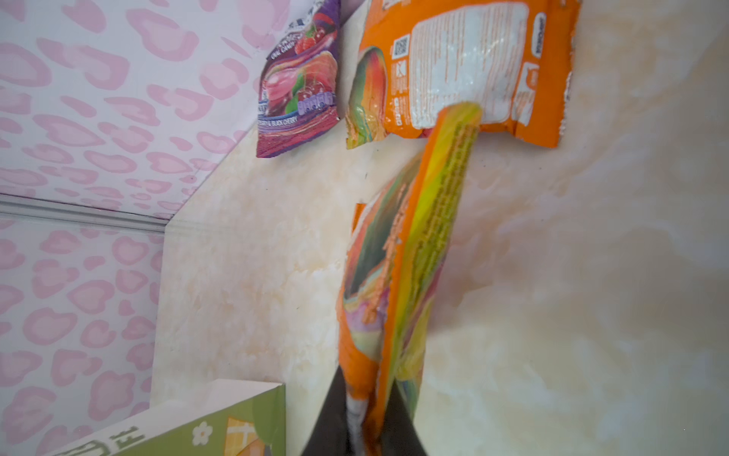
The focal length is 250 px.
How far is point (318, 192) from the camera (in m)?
0.26
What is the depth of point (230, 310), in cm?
35.6
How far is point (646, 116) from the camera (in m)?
0.12
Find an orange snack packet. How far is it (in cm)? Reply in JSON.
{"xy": [487, 53], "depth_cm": 13.7}
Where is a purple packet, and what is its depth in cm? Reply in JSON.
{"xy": [297, 98], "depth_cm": 24.9}
